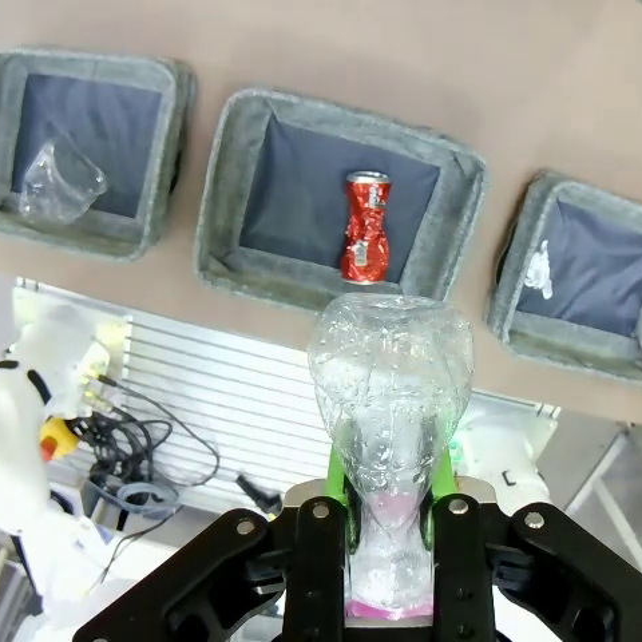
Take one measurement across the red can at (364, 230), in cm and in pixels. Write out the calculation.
Real span ≈ 12.9 cm
Edges: (364, 284), (366, 171)
Apparent span = √((366 - 364)² + (284 - 171)²) = 113 px
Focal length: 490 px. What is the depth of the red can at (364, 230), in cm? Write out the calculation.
Distance from the camera = focal length × real span / apparent span = 490 × 12.9 / 113 = 55.9 cm
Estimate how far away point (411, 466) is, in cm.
11.3
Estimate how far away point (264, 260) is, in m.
0.585
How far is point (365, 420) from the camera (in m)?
0.110
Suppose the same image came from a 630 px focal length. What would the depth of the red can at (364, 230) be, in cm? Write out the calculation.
Distance from the camera = focal length × real span / apparent span = 630 × 12.9 / 113 = 71.9 cm
